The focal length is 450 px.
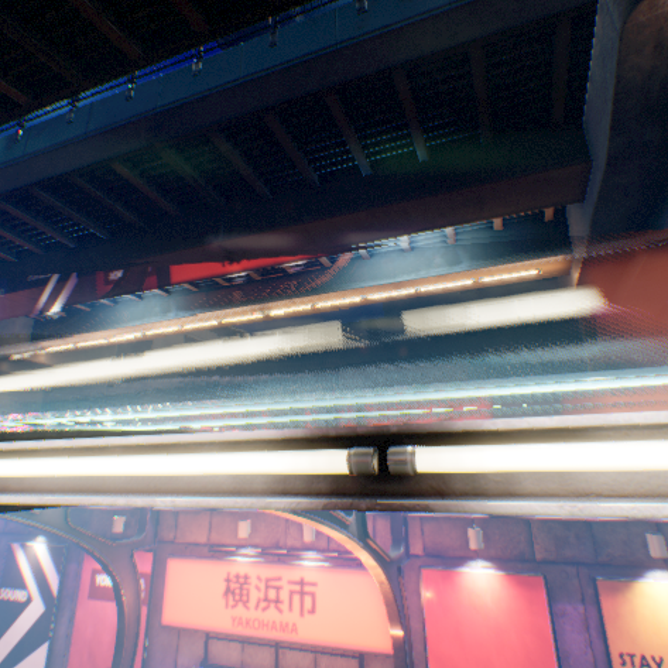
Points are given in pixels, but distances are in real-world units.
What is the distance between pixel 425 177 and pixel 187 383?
3324 centimetres

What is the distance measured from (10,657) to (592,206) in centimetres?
2152

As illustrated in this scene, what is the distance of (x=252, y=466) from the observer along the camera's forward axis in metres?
1.73

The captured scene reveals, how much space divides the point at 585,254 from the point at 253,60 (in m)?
11.8

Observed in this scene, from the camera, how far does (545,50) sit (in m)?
9.83

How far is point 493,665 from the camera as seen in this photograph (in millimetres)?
10170

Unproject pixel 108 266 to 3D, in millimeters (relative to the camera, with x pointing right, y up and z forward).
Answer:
(-8509, 2617, 16773)

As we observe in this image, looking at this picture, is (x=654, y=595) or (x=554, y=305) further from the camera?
(x=554, y=305)

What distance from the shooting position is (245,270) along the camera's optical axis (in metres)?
21.1

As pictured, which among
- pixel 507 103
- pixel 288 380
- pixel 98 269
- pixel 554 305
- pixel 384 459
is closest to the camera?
pixel 384 459

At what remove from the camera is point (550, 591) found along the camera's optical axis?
1019cm

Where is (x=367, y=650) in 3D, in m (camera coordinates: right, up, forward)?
(0.76, -7.04, 10.99)

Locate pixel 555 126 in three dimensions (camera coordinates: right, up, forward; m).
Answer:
(5.89, 5.55, 11.53)

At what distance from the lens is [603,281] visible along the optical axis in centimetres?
1695

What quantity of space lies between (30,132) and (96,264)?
16.4ft

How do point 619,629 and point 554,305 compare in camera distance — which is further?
point 554,305

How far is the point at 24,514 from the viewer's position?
32.5ft

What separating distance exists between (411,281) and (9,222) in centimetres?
1586

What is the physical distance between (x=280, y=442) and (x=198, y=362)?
40.8 m

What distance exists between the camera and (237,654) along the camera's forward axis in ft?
40.6

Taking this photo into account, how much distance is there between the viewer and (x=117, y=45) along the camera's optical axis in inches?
359

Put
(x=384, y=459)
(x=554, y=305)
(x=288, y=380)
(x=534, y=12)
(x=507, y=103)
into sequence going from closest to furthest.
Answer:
1. (x=384, y=459)
2. (x=534, y=12)
3. (x=507, y=103)
4. (x=554, y=305)
5. (x=288, y=380)
